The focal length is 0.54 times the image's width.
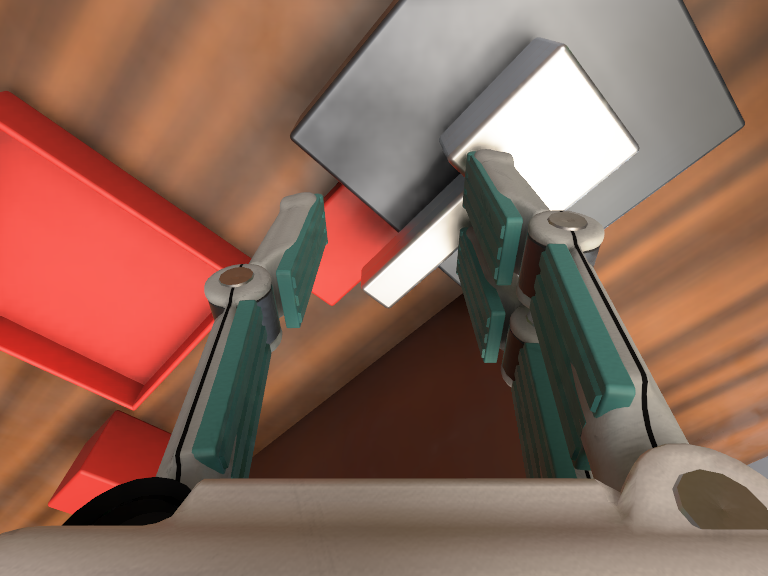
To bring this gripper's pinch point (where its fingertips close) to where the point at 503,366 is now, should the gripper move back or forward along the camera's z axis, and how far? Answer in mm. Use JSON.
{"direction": "back", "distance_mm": 18}

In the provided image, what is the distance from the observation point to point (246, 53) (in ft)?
0.539

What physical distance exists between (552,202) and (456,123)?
4.2 cm

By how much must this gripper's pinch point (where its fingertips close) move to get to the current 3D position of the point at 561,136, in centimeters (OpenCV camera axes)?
(5.1, -3.2, 0.0)

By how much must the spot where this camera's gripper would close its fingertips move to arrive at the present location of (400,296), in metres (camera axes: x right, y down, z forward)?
(0.004, 0.017, 0.038)

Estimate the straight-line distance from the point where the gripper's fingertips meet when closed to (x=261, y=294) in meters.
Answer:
0.049

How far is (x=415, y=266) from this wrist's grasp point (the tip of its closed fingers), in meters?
0.032

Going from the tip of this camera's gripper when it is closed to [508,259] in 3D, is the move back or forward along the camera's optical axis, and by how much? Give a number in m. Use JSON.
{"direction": "back", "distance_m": 0.032}

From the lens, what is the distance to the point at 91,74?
0.547ft

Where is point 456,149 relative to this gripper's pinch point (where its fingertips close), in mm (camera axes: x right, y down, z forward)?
(20, -29, 2)

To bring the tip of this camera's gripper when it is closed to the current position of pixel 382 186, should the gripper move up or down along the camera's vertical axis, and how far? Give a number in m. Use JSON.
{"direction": "up", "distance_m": 0.026}

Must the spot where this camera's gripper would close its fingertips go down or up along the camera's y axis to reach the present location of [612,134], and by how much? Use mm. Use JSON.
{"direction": "up", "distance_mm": 33}

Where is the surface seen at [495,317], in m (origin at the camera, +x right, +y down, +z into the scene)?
(0.028, 0.007, 0.108)

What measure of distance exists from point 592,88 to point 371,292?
9.8cm

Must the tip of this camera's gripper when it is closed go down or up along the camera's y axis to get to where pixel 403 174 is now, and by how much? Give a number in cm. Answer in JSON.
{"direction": "up", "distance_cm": 3.0}

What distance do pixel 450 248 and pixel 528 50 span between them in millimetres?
67

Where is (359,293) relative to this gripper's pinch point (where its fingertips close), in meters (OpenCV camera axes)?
(-0.016, 0.017, 0.101)

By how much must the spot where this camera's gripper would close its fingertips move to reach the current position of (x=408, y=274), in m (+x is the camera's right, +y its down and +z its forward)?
(0.006, 0.009, 0.032)

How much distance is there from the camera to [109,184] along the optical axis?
0.577 ft

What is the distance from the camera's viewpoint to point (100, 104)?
0.173m
